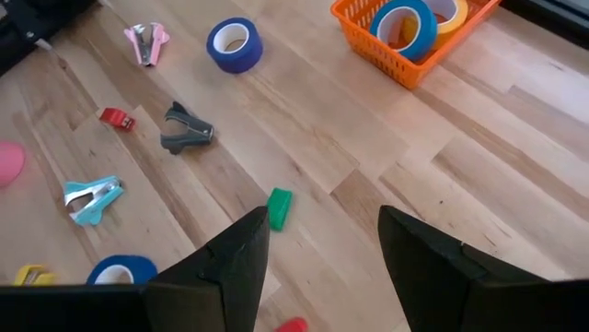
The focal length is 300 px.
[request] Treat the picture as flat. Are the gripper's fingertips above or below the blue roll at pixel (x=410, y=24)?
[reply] below
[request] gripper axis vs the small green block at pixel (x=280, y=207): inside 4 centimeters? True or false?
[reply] false
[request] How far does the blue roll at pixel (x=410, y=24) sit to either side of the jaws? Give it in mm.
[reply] 96 right
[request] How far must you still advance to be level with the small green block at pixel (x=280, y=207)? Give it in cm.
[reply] 15.0
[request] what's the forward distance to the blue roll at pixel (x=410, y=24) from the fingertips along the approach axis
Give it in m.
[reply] 0.222
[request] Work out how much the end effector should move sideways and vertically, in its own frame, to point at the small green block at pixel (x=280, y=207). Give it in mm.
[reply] 29 left and 76 down
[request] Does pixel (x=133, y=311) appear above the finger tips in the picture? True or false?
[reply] false
